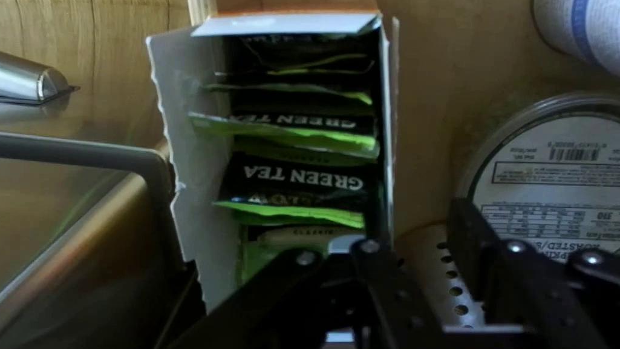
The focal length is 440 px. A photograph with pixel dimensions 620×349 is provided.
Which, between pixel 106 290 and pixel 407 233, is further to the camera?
pixel 407 233

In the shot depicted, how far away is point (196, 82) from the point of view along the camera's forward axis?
17.0 cm

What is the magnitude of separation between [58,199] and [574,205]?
250mm

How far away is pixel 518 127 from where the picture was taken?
212mm

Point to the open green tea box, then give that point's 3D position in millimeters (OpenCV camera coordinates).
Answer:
[200, 165], at (-43, -4, 177)

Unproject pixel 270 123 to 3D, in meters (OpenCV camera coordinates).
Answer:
(-0.016, -0.020, 0.178)

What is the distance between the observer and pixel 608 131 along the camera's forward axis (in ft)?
0.694

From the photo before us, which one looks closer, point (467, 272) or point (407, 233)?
point (467, 272)

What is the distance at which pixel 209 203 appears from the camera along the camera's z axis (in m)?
0.186

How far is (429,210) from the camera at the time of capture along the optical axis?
0.318 m

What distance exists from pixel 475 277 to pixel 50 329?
0.143 meters

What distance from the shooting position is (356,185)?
0.630 feet

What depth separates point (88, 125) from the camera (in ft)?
0.823

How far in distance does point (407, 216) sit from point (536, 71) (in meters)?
0.127

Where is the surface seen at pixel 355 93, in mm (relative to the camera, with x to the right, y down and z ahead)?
(18, -31, 170)

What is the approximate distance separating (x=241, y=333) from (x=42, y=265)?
0.100m

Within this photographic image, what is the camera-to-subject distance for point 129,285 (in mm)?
203

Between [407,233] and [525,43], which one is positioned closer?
[525,43]
